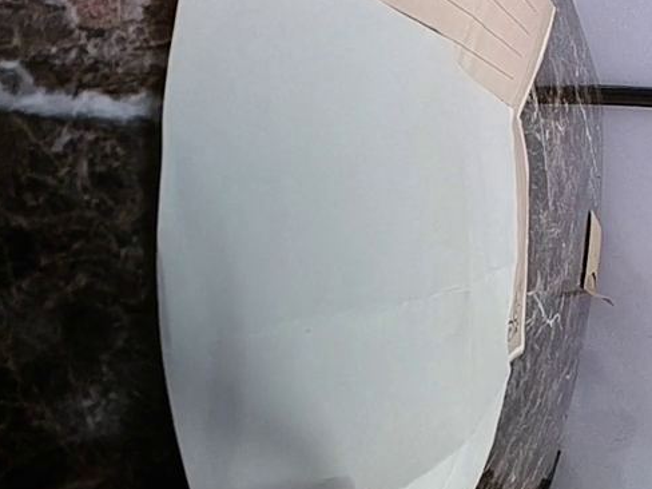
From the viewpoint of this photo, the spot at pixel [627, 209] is 0.760 meters away.
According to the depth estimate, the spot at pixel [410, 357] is 0.131 meters from the camera.
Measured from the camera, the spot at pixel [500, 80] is 0.181 meters away.
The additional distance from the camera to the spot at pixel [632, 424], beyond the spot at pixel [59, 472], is 0.652 meters.
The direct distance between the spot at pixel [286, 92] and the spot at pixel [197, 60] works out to 0.019 meters.
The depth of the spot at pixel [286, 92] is 0.088 meters.
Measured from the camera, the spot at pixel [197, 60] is 0.076 meters away.
